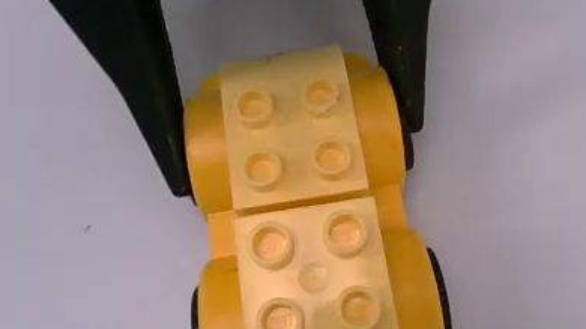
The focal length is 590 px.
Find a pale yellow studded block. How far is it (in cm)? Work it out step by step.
Location: (314, 274)
Edges: (244, 322), (392, 304)
Size in pixels = sqrt((392 - 244)^2 + (322 - 304)^2) = 149 px
True size: about 3.2 cm
Depth = focal length * true size / size in pixels = 590 * 3.2 / 149 = 12.7 cm
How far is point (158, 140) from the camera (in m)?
0.143
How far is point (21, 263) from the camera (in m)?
0.172
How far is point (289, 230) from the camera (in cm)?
13.1
